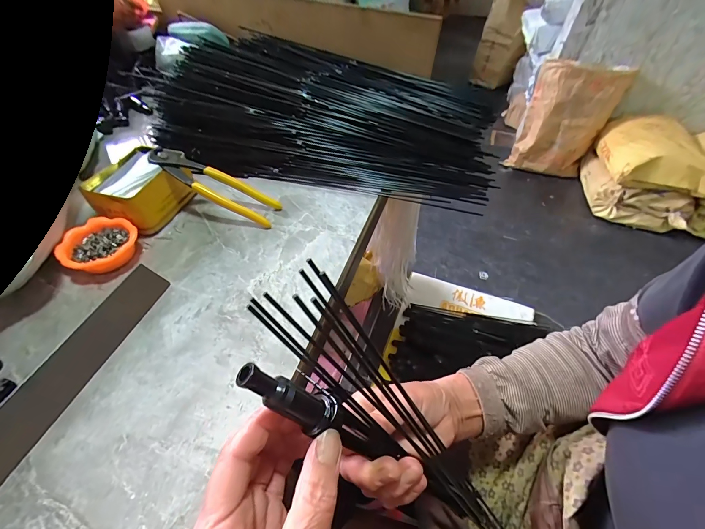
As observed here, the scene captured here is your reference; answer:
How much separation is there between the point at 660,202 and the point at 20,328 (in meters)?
2.239

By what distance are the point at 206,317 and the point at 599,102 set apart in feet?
6.782

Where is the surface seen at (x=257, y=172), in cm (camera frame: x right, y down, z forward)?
(-15.1, -14.6, 50.7)

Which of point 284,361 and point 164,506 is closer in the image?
point 164,506

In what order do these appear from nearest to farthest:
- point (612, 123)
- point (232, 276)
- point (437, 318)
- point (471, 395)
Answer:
point (471, 395) → point (232, 276) → point (437, 318) → point (612, 123)

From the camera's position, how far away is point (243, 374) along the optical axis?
0.555 ft

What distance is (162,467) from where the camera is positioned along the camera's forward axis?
24.2 centimetres

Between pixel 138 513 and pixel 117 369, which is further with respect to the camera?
pixel 117 369

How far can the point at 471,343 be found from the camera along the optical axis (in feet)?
3.709

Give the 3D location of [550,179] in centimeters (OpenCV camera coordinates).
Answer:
(122.7, -52.8, 199.7)

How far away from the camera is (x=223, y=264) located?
0.381 meters

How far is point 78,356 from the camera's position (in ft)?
0.949

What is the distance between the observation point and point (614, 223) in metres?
1.679

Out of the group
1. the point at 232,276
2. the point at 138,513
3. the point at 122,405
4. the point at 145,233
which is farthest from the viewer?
the point at 145,233

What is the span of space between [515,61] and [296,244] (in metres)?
2.613

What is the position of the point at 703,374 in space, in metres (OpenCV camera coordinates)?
(0.195, 0.061, 0.179)

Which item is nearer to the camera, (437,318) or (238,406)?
(238,406)

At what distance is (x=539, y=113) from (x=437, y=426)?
75.40 inches

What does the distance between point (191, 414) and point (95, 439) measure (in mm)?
71

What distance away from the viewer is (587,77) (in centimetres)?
154.0

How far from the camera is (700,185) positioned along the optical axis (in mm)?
1458

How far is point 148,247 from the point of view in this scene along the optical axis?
400mm

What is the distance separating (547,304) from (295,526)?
1.435m
